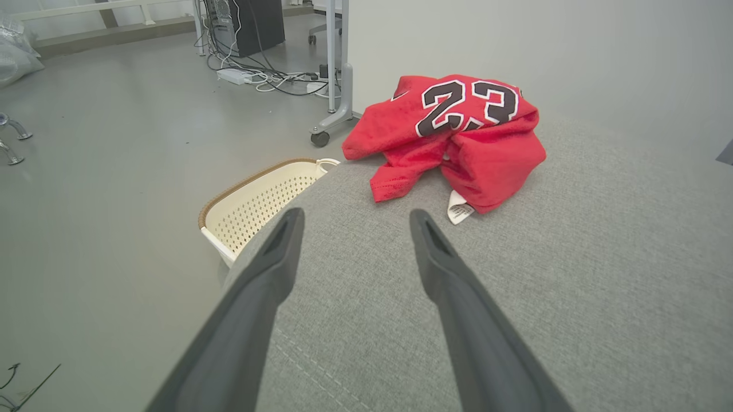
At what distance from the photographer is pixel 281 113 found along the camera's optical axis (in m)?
1.185

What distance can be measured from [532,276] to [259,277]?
0.190m

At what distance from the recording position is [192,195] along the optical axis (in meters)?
0.811

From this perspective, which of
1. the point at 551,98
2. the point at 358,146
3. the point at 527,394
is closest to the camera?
the point at 527,394

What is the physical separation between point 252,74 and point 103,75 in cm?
87.1

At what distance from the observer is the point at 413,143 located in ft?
0.877

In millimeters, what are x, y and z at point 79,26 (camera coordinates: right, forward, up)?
(-1851, 1681, 1104)

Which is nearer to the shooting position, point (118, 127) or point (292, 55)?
point (118, 127)

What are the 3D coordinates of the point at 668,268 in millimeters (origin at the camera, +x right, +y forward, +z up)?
(219, 193, -52)

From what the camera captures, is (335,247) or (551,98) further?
(551,98)

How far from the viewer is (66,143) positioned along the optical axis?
0.991 m

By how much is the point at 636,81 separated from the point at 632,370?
669mm

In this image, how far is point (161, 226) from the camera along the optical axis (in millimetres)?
722

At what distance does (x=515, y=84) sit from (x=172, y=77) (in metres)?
1.643

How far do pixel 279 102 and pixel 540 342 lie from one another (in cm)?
130.3

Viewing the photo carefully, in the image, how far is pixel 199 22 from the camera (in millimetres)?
1662

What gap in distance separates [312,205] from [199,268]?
0.529 m

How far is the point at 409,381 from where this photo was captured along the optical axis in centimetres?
15.5

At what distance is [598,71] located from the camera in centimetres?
58.5

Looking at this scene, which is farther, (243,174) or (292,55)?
(292,55)

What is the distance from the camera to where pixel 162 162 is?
0.920 meters

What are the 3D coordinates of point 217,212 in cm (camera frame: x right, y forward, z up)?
(-30.8, 57.9, -3.1)

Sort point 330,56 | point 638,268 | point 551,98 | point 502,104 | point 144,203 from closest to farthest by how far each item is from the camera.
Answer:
point 638,268
point 502,104
point 551,98
point 144,203
point 330,56
